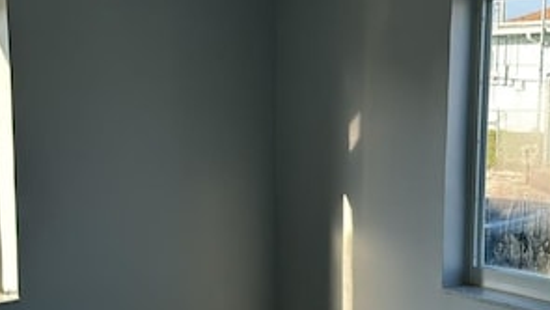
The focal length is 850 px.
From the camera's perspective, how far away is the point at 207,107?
12.3 ft

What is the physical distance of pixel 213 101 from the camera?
3763mm

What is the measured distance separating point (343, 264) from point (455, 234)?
57cm

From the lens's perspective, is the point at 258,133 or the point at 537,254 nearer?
the point at 537,254

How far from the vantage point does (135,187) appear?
351 centimetres

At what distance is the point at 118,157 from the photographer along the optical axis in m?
3.44

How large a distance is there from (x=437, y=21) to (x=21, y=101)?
5.29 ft

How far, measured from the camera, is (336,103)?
3729 millimetres

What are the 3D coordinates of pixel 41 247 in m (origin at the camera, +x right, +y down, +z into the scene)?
(-0.90, 0.36, 3.23)

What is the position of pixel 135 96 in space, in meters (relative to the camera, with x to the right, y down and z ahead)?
(-0.58, -0.24, 3.49)

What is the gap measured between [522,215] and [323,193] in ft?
2.99

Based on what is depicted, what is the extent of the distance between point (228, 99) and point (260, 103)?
7.4 inches

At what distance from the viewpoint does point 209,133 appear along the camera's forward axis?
3763mm

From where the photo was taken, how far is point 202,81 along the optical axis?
3.72 metres

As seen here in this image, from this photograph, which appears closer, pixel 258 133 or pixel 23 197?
pixel 23 197

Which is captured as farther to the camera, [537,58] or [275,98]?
[275,98]

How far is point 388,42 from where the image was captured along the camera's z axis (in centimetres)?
351

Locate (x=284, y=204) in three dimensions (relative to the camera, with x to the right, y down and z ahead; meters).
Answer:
(0.04, 0.23, 4.00)

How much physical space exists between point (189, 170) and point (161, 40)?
1.89 feet

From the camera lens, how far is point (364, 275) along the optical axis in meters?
3.66

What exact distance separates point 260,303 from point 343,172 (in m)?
0.79
